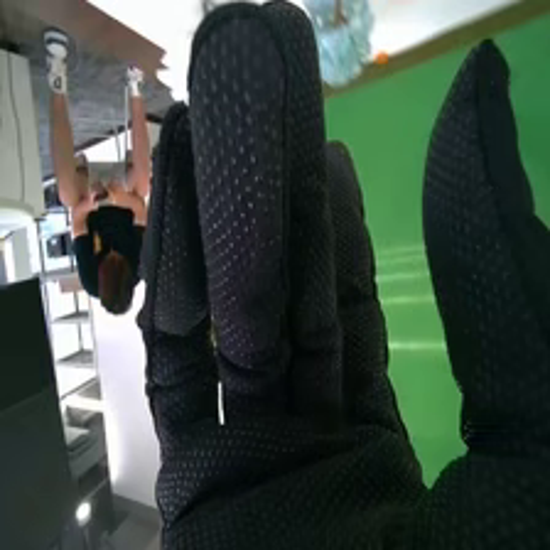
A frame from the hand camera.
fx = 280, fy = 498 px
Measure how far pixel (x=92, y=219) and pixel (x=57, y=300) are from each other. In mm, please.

3277mm

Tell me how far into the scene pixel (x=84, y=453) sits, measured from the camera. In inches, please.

159.8in

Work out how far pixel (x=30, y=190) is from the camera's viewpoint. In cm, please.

177.5cm

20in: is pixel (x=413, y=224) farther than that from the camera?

Yes

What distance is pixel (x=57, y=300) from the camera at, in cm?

437.1cm

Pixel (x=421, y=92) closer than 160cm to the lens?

Yes

